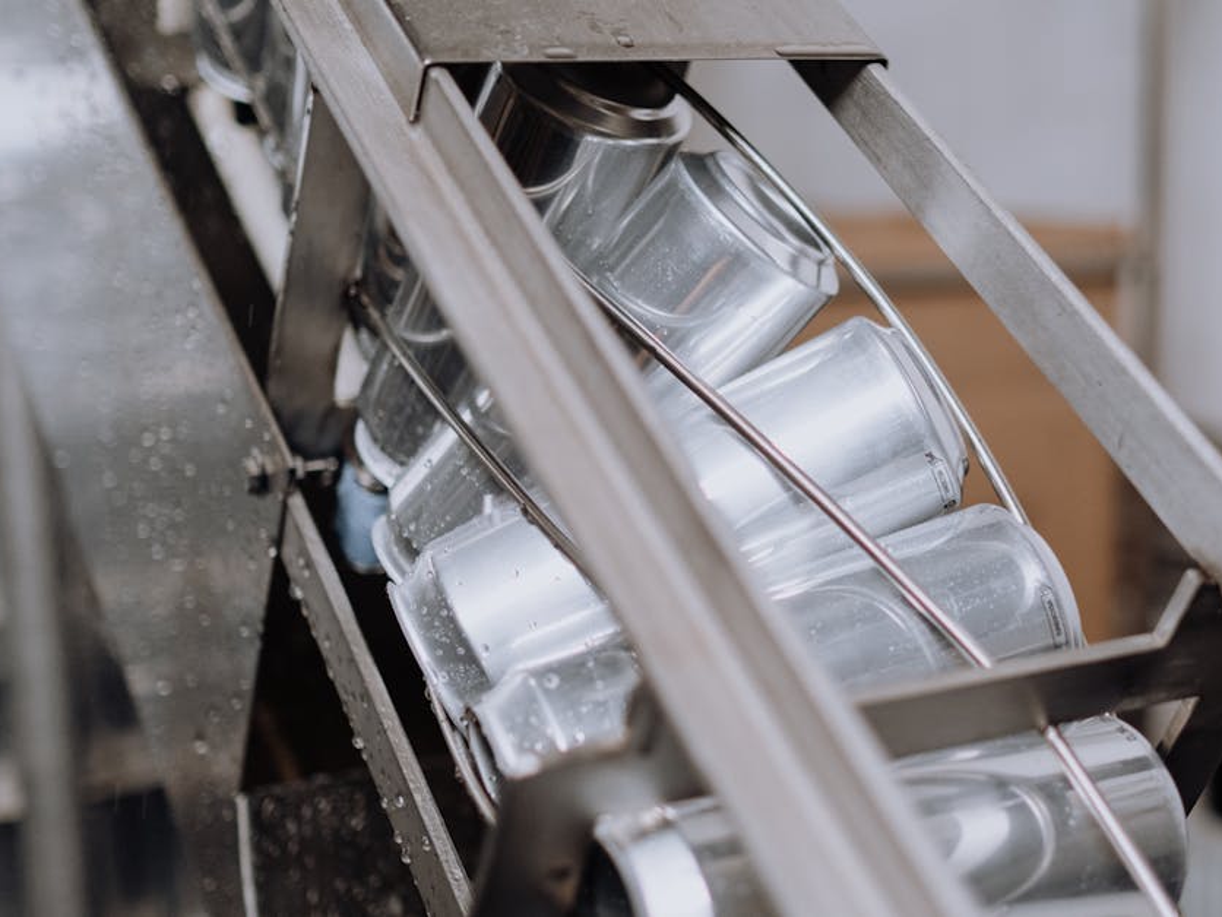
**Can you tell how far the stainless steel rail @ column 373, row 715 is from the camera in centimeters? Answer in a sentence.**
The stainless steel rail @ column 373, row 715 sits 49.4 cm from the camera.

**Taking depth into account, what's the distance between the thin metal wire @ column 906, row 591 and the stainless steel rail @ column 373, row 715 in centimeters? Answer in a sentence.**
The thin metal wire @ column 906, row 591 and the stainless steel rail @ column 373, row 715 sit about 14.0 cm from each other.

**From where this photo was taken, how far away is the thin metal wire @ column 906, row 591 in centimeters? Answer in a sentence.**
The depth of the thin metal wire @ column 906, row 591 is 44.3 cm.

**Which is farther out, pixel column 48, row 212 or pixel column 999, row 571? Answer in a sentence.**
Looking at pixel column 48, row 212 and pixel column 999, row 571, the one further back is pixel column 48, row 212.

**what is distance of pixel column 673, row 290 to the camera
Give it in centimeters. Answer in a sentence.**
Pixel column 673, row 290 lies at roughly 50.4 cm from the camera.

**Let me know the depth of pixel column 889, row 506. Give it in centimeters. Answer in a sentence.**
The estimated depth of pixel column 889, row 506 from the camera is 49.1 cm.

